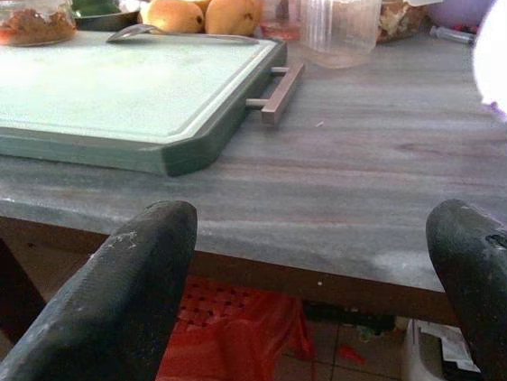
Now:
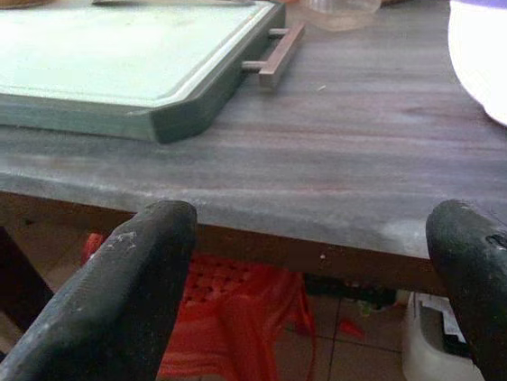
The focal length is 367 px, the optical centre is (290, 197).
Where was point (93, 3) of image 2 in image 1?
[108, 41]
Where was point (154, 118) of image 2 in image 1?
[165, 154]
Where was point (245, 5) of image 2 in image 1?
[249, 44]
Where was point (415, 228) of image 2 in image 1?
[403, 259]
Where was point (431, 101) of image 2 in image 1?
[422, 138]
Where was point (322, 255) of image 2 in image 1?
[319, 282]
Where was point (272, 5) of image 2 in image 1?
[275, 44]
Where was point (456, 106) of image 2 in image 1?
[446, 143]
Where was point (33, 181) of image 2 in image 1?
[52, 211]
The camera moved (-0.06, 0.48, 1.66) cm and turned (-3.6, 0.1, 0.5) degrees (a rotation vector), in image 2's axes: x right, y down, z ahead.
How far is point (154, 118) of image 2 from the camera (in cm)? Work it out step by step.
Same point in image 1: (165, 154)
Lens distortion: small
Corrected for the turn = (165, 154) rotated by (3.6, -0.1, -0.5) degrees = (163, 131)
Parallax in y = 131 - 118 = 13 px
Pixels from centre = 131 - 197 = -66 px
Depth = (focal length · move down - pixels from centre · move ahead) / parallax = (367 · 0.48 - (-66) · 1.66) / 13 = (176.16 - (-109.56)) / 13 = 285.72 / 13 = 22.0 cm
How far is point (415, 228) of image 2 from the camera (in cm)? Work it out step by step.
Same point in image 1: (403, 259)
Lens distortion: small
Corrected for the turn = (403, 259) rotated by (3.6, -0.1, -0.5) degrees = (402, 235)
Parallax in x = 402 - 415 = -13 px
Pixels from centre = 402 - 290 = 112 px
Depth = (focal length · move right - pixels from centre · move ahead) / parallax = (367 · (-0.06) - 112 · 1.66) / (-13) = (-22.02 - 185.92) / (-13) = -207.94 / (-13) = 16.0 cm
